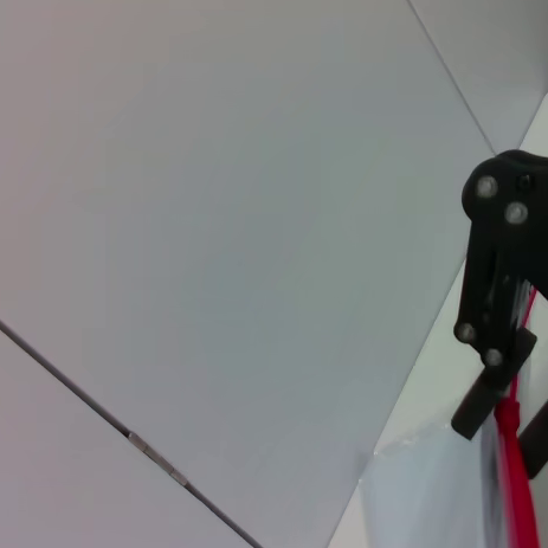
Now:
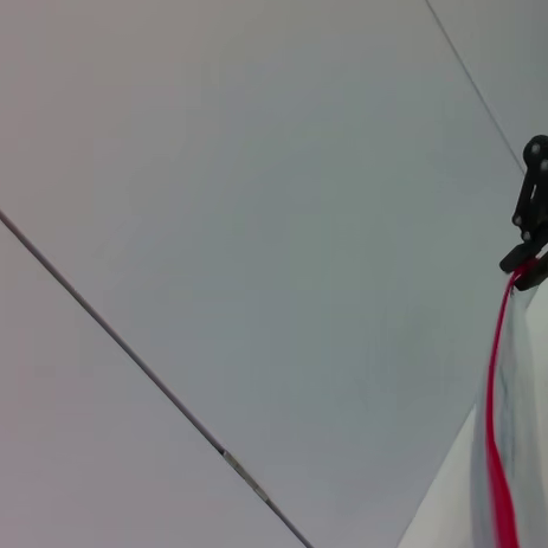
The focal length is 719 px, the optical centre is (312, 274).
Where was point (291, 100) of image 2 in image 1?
[189, 5]
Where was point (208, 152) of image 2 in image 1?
[86, 68]
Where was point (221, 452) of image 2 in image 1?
[126, 434]
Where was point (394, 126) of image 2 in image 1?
[316, 40]
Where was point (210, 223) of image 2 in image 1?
[93, 157]
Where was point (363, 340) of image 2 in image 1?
[292, 290]
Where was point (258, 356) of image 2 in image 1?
[166, 317]
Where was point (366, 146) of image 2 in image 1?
[284, 63]
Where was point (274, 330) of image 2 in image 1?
[183, 285]
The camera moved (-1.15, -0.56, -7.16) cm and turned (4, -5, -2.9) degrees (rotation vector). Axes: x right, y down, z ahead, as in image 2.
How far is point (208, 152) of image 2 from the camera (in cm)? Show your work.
Same point in image 1: (86, 68)
Lens distortion: small
With the camera's turn undone = (86, 68) rotated by (-4, 5, 2.9) degrees = (166, 116)
Parallax in x = 166 − 208 = -42 px
Pixels from centre = 166 − 312 = -146 px
Depth = (focal length × move right − pixels from centre × move ahead) ÷ parallax = (719 × (-1.15) − (-146) × (-7.16)) ÷ (-42) = (-826.85 − 1045.36) ÷ (-42) = -1872.21 ÷ (-42) = 44.6 cm
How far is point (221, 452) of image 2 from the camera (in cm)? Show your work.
Same point in image 1: (126, 434)
Lens distortion: small
With the camera's turn undone = (126, 434) rotated by (-4, 5, 2.9) degrees = (180, 476)
Parallax in x = 180 − 221 = -41 px
Pixels from centre = 180 − 312 = -132 px
Depth = (focal length × move right − pixels from centre × move ahead) ÷ parallax = (719 × (-1.15) − (-132) × (-7.16)) ÷ (-41) = (-826.85 − 945.12) ÷ (-41) = -1771.97 ÷ (-41) = 43.2 cm
